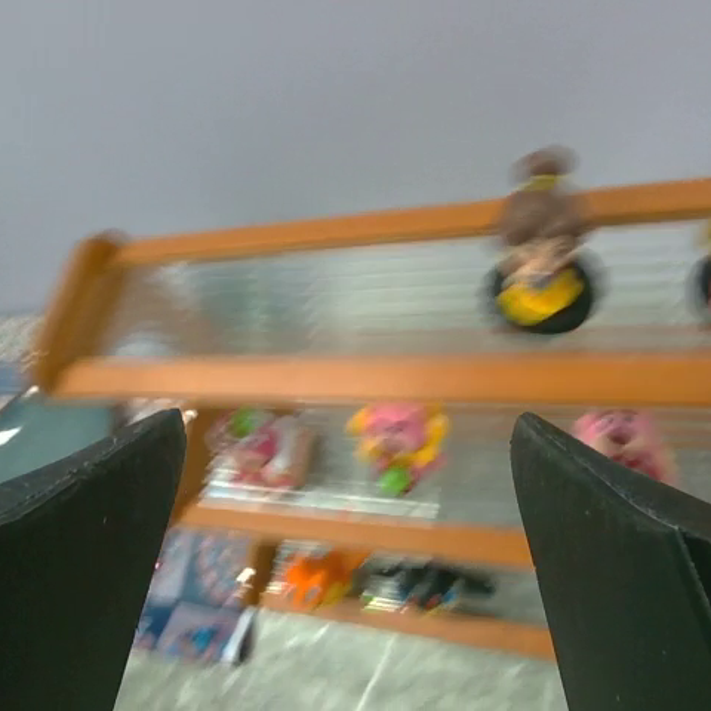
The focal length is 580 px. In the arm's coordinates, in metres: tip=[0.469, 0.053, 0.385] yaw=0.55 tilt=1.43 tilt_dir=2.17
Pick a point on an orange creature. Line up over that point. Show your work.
Orange creature: pixel (317, 581)
Going straight down, the gripper lands at: (425, 509)
Offset right in the picture ≈ -0.140 m
Offset up in the picture ≈ 0.017 m (measured in the arm's xy plane; from this camera angle, the point appears below the landing spot)
Picture right, in the arm's axes = (cos(yaw), sin(yaw)) = (cos(0.55), sin(0.55)) = (0.853, 0.523)
Picture up, in the arm's axes = (-sin(yaw), cos(yaw)) = (-0.523, 0.853)
Move = offset right × picture right + offset up × picture up = -0.140 × (0.853, 0.523) + 0.017 × (-0.523, 0.853) = (-0.128, -0.059) m
Goal = tip + move = (0.469, 0.053) + (-0.128, -0.059) = (0.341, -0.006) m
Length of the move = √((-0.128)² + (-0.059)²) = 0.141 m
Lined up to begin with (within 0.02 m)? 0.141 ≥ 0.02, so no
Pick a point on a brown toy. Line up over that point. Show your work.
Brown toy: pixel (541, 288)
Going straight down, the gripper lands at: (425, 509)
Offset right in the picture ≈ 0.054 m
Offset up in the picture ≈ 0.074 m
Picture right, in the arm's axes = (cos(yaw), sin(yaw)) = (cos(0.55), sin(0.55)) = (0.853, 0.523)
Picture up, in the arm's axes = (-sin(yaw), cos(yaw)) = (-0.523, 0.853)
Move = offset right × picture right + offset up × picture up = 0.054 × (0.853, 0.523) + 0.074 × (-0.523, 0.853) = (0.007, 0.091) m
Goal = tip + move = (0.469, 0.053) + (0.007, 0.091) = (0.476, 0.144) m
Length of the move = √(0.007² + 0.091²) = 0.091 m
Lined up to begin with (within 0.02 m)? 0.091 ≥ 0.02, so no
